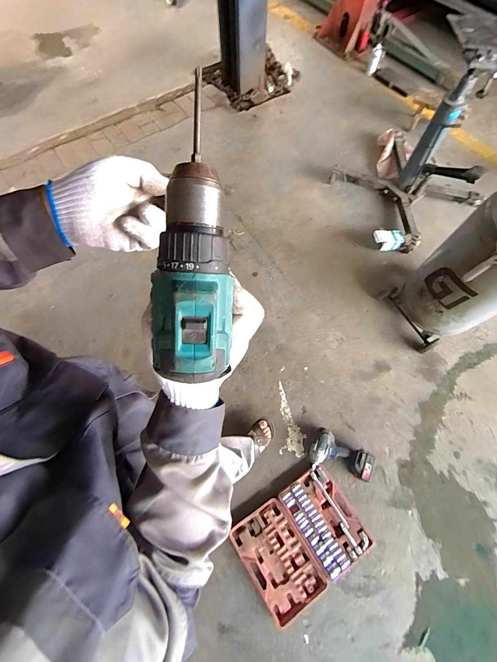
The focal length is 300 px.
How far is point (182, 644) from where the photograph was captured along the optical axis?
0.897ft

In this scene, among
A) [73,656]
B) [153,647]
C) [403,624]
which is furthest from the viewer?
[403,624]

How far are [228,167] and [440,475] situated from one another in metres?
2.140

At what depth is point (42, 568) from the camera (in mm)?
184

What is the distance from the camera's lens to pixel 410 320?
60.70 inches

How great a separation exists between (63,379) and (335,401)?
52.67 inches

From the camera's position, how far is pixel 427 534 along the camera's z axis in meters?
1.286

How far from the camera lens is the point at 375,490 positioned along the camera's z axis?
4.284 feet

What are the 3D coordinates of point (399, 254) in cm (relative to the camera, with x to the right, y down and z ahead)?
(89.0, -45.4, 177.1)

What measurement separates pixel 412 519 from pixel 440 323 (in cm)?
88.6

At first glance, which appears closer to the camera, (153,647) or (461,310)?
(153,647)

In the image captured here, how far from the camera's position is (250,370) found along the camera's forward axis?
1.544 metres

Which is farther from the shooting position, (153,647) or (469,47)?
(469,47)

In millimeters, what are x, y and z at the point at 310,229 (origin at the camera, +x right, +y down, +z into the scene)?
(381, -630, 1854)

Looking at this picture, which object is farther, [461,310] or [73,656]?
[461,310]

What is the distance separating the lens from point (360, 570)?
4.213 feet

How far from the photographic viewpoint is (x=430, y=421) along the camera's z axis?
146.8 centimetres

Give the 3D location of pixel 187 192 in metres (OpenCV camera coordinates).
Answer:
(-0.037, -0.084, 0.181)

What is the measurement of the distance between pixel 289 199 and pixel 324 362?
1.077m

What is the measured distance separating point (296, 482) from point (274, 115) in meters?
2.432

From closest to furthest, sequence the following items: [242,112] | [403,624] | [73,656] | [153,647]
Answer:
[73,656], [153,647], [403,624], [242,112]

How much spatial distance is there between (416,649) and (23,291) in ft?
7.937

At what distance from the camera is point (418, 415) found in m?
1.453
